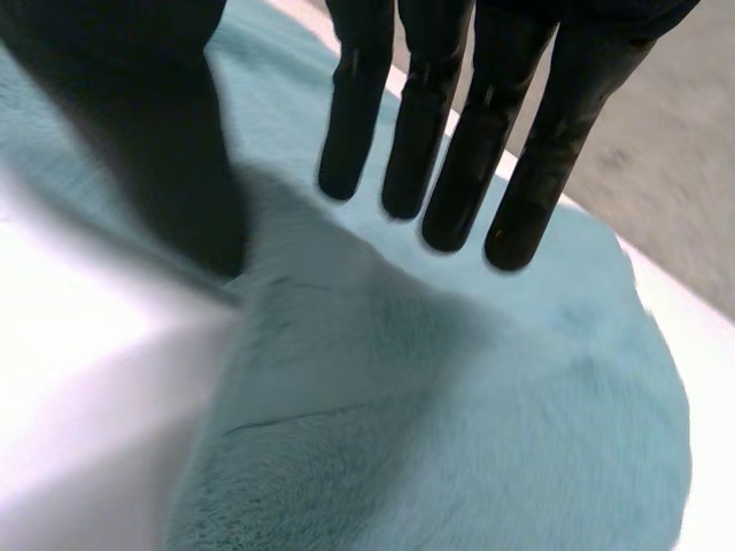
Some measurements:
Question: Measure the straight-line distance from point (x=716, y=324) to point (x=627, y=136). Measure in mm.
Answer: roughly 244 millimeters

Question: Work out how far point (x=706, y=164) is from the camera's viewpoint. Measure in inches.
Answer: roughly 20.4 inches

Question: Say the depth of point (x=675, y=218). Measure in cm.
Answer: roughly 54.7 centimeters

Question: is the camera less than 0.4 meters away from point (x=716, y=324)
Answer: no

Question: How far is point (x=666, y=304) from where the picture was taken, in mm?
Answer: roughly 463 millimeters

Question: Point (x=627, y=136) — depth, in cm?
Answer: roughly 55.8 centimeters

